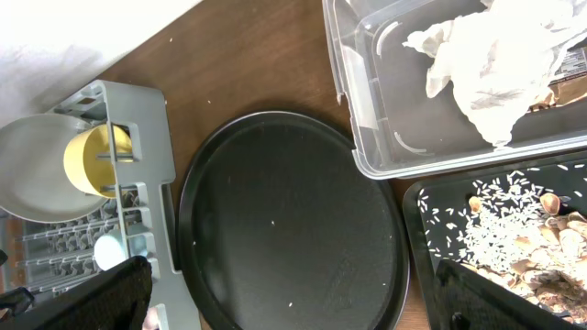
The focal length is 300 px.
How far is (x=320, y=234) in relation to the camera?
37.9cm

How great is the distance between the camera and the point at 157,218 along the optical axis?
472 mm

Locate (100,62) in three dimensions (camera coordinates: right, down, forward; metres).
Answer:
(-0.381, -0.203, 0.590)

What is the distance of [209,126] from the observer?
18.75 inches

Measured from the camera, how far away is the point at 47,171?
498mm

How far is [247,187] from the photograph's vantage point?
43.6 cm

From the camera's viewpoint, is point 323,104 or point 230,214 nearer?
point 323,104

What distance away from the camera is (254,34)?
43.1 cm

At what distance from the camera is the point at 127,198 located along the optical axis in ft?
1.479

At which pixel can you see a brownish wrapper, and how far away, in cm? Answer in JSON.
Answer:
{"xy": [571, 87], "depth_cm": 24.5}

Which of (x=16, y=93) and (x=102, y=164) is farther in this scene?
(x=16, y=93)

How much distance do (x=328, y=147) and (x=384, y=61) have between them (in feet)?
0.383

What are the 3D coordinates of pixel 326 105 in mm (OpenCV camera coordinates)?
(44, -74, 377)

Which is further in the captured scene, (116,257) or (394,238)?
(116,257)

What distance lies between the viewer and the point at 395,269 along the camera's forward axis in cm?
33.2

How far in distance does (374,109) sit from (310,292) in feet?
0.804

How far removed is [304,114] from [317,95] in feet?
0.104

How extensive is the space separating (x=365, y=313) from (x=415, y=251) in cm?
9.8
